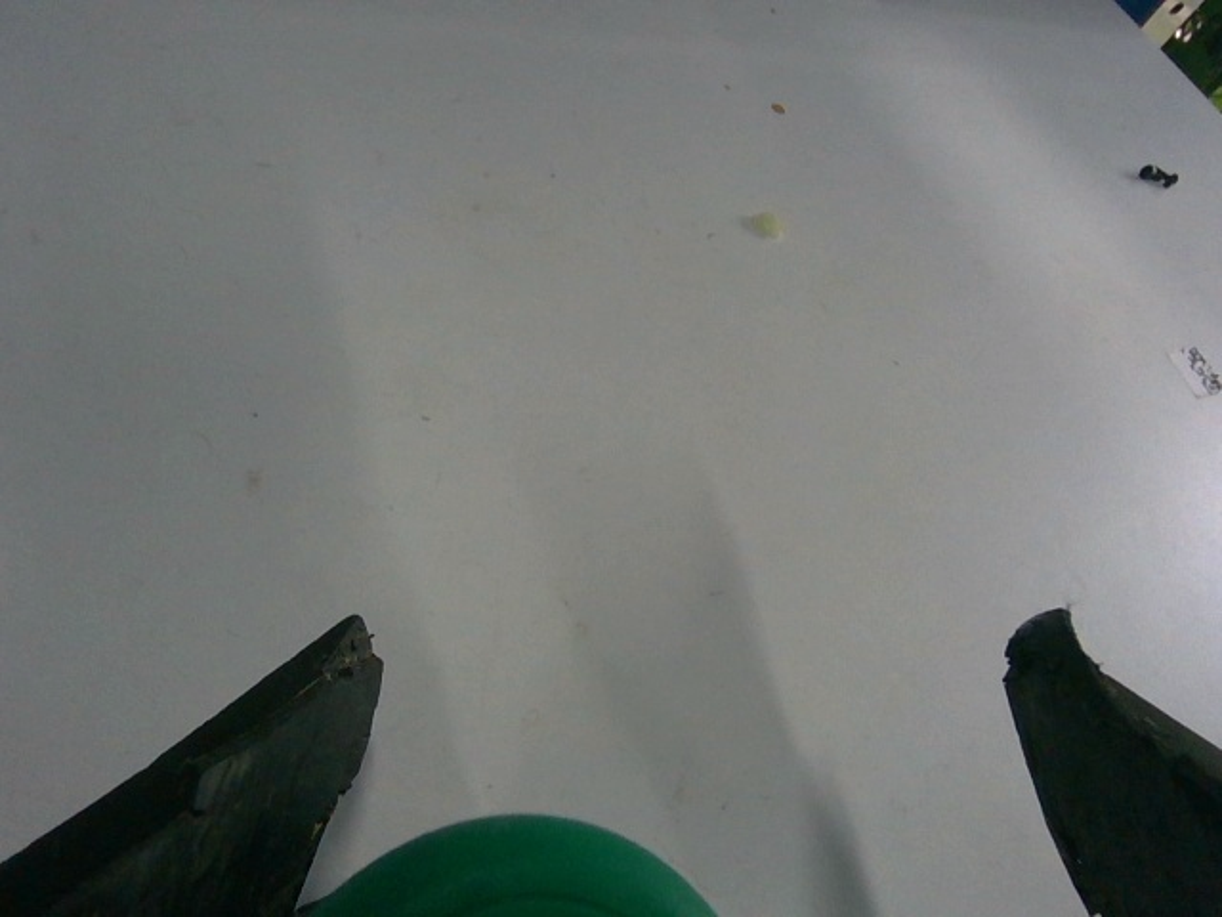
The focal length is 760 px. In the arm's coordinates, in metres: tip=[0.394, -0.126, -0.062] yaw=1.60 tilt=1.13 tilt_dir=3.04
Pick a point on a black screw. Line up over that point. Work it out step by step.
Black screw: pixel (1158, 174)
Spot straight below the gripper: (611, 718)
Gap right in the picture ~ 0.217 m
Gap up in the picture ~ 0.231 m
Picture right, in the arm's axes = (cos(yaw), sin(yaw)) = (cos(1.60), sin(1.60)) = (-0.029, 1.000)
Picture up, in the arm's axes = (-sin(yaw), cos(yaw)) = (-1.000, -0.029)
Move = gap right * picture right + gap up * picture up = 0.217 * (-0.029, 1.000) + 0.231 * (-1.000, -0.029) = (-0.237, 0.210) m
Target = tip + move = (0.394, -0.126) + (-0.237, 0.210) = (0.157, 0.084) m
Length of the move = sqrt((-0.237)**2 + 0.210**2) = 0.317 m
Lined up to begin with (within 0.02 m)? 0.317 >= 0.02, so no
